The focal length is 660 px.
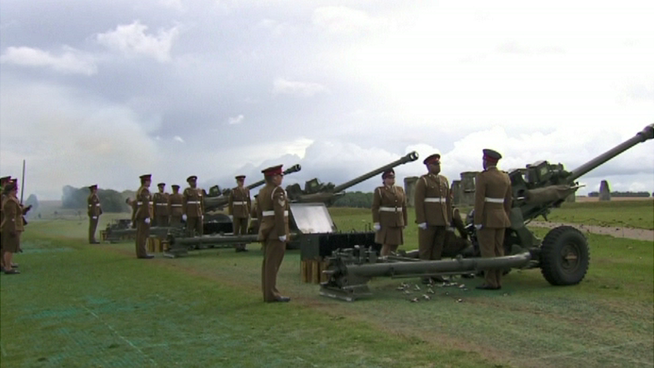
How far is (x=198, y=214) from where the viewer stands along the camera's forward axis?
693 inches

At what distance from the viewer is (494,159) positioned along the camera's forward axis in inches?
368

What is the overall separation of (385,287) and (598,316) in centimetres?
316

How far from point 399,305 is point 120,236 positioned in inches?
679

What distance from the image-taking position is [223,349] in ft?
19.1

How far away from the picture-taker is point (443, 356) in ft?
17.4

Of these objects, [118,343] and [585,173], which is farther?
[585,173]

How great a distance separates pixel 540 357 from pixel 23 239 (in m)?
22.9

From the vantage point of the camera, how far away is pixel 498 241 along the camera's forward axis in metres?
9.38

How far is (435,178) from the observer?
33.2ft

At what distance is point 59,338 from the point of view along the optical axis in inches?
262

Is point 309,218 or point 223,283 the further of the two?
point 309,218

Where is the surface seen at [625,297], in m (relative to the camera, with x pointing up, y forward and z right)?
(-1.41, 8.19, 3.70)

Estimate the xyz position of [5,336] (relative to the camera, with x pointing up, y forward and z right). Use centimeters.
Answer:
(-160, 698, -339)

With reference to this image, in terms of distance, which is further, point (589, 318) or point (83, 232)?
point (83, 232)

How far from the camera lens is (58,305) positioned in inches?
340

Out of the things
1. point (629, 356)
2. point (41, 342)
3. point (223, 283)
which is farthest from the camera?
point (223, 283)

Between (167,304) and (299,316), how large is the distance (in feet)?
6.73

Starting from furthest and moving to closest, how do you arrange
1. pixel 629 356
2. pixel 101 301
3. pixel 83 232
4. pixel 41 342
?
pixel 83 232, pixel 101 301, pixel 41 342, pixel 629 356

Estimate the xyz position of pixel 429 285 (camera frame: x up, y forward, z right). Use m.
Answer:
(-1.46, 9.48, 1.47)

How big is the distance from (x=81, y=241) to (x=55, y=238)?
265 centimetres

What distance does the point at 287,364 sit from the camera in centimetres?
523

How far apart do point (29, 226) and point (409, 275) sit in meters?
32.4
